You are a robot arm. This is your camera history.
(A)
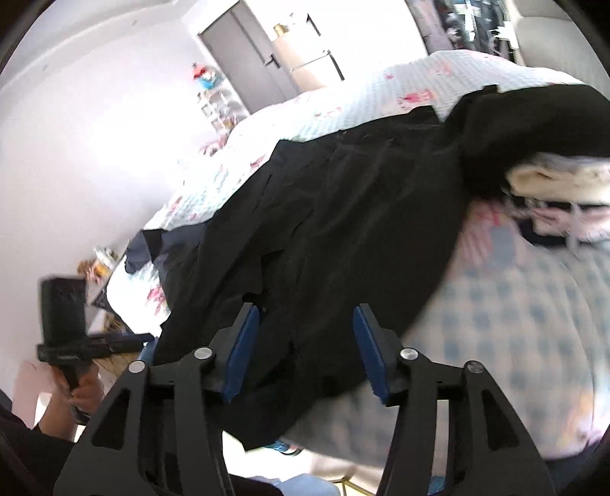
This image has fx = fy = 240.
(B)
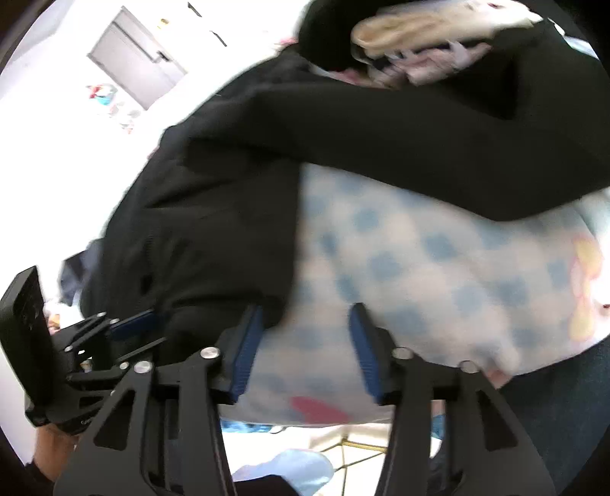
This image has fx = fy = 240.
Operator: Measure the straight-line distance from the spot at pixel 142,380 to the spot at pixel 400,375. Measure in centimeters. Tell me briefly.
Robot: Best guess: 8.9 centimetres.
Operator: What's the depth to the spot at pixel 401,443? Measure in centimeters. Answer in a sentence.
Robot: The depth is 4.1 centimetres.
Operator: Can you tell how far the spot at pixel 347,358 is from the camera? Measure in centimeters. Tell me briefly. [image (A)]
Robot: Roughly 20.2 centimetres.
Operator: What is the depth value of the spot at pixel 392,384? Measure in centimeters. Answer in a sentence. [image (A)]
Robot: It's about 6.6 centimetres away.
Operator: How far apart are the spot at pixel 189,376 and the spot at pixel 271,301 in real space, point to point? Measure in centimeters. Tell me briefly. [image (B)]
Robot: Roughly 7.5 centimetres in a straight line.
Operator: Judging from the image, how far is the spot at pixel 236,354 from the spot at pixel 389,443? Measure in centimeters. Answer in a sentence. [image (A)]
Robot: My estimate is 16.2 centimetres.
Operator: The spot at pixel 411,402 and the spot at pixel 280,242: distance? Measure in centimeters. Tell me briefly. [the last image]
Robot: Straight line: 11.5 centimetres.
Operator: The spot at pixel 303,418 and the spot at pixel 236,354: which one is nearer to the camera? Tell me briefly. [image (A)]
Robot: The spot at pixel 236,354, it seems.
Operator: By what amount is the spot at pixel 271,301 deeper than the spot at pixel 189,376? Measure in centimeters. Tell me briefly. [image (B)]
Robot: Something like 7.2 centimetres.
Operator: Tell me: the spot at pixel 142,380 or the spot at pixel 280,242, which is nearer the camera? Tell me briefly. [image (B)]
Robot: The spot at pixel 142,380, it seems.
